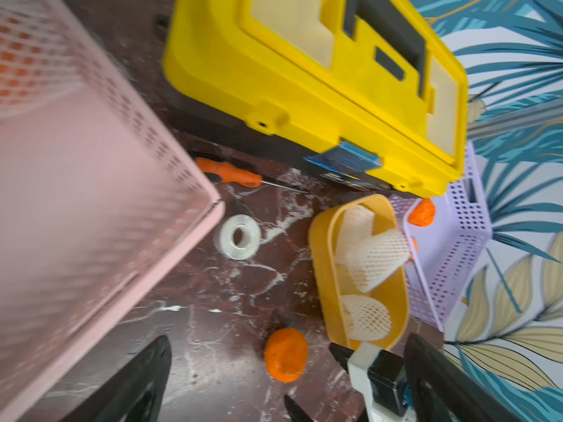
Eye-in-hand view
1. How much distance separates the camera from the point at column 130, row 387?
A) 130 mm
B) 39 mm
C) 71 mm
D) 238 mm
C
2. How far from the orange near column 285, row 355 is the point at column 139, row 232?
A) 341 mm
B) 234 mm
B
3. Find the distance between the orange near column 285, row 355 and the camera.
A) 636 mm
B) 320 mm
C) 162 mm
B
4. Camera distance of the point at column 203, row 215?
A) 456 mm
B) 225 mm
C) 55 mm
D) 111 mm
B
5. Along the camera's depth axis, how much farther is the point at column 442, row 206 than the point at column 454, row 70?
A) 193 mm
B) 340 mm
B
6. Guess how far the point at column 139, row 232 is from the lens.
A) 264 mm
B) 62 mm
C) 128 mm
A
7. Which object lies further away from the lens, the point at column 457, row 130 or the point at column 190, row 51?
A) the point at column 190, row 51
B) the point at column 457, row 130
B
